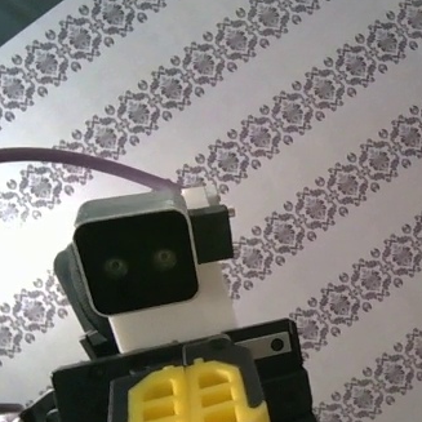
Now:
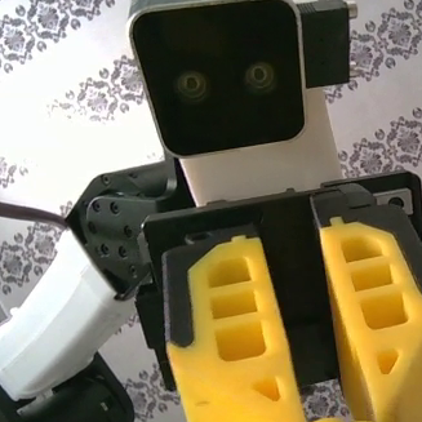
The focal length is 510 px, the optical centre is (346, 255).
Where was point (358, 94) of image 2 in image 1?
[262, 172]
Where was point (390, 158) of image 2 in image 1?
[301, 226]
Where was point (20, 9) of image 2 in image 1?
out of view
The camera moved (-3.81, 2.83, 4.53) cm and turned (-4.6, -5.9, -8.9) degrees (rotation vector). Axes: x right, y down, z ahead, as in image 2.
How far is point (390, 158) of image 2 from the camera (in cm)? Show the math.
Match in image 1: (301, 226)
Lens distortion: small
Corrected for the turn = (301, 226) rotated by (4.6, 5.9, 8.9) degrees = (362, 182)
Disparity in x = 362 - 390 = -28 px
Pixels from centre = 362 - 346 = 16 px
Depth = (focal length * move right - pixels from centre * move ahead) / disparity = (510 * (-3.81) - 16 * 4.53) / (-28) = (-1943.1 - 72.48) / (-28) = -2015.58 / (-28) = 72.0 cm
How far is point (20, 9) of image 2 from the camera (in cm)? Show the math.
Match in image 1: out of view, so can't triangulate
Estimated depth ≈ 70.5 cm
